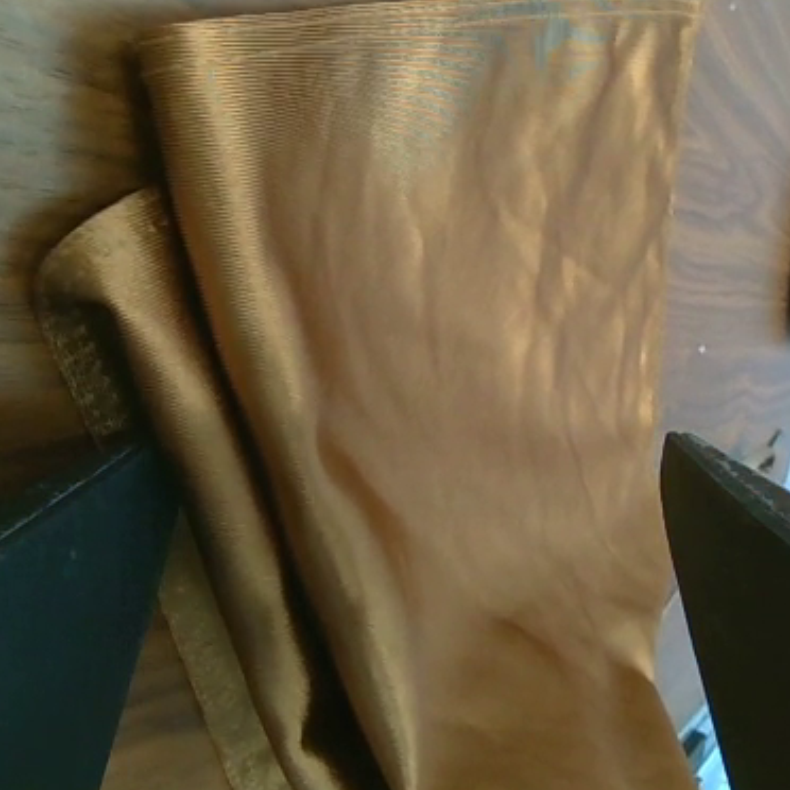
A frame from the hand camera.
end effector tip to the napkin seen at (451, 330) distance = 7.3 cm
